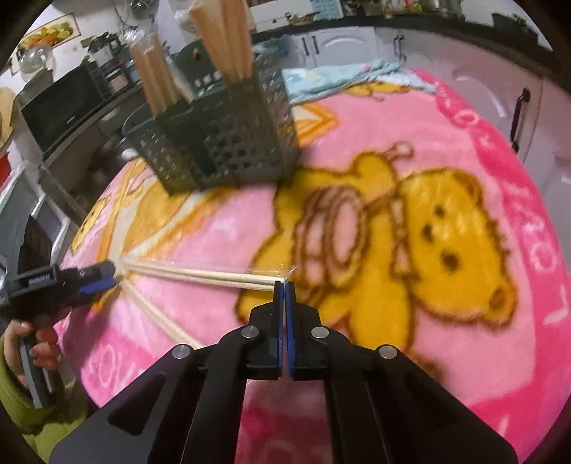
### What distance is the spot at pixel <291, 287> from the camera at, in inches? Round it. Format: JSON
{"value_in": 5}

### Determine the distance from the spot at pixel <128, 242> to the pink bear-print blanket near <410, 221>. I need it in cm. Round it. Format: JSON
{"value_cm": 31}

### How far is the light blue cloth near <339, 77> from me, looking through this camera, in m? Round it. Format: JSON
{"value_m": 0.34}

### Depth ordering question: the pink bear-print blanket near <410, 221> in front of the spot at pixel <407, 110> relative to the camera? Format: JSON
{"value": true}

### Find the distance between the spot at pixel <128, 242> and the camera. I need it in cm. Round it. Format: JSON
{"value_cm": 23}

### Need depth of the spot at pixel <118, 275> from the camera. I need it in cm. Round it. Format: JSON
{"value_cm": 20}

